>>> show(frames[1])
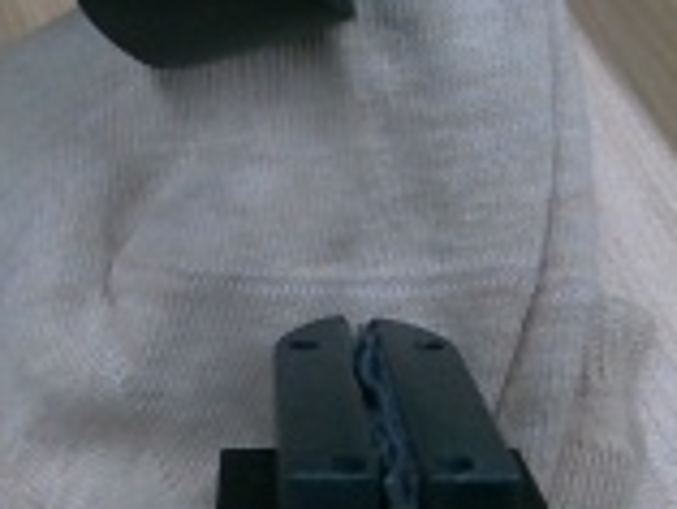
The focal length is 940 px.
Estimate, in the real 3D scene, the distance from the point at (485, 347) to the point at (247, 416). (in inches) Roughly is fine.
~1 inch

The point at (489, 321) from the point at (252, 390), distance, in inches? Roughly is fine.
~1 inch

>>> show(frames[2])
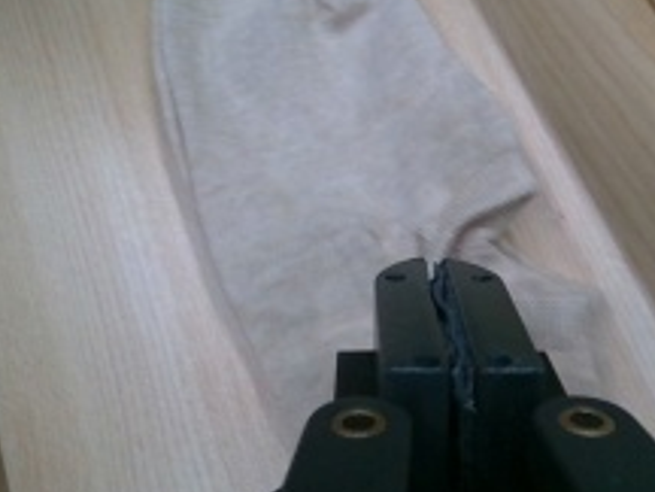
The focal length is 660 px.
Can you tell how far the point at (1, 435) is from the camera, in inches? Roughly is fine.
~7 inches

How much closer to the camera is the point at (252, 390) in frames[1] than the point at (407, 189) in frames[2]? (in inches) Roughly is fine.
3 inches

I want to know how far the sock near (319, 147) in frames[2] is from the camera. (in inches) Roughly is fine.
~7 inches

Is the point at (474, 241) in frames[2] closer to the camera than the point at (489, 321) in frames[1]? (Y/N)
N

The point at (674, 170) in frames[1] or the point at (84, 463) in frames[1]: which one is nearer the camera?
the point at (84, 463) in frames[1]

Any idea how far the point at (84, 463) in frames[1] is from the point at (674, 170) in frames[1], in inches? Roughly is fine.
~4 inches

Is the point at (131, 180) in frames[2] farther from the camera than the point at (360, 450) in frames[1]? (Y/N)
Y

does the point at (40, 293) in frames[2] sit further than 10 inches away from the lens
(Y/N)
N

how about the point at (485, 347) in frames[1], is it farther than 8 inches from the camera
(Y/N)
N

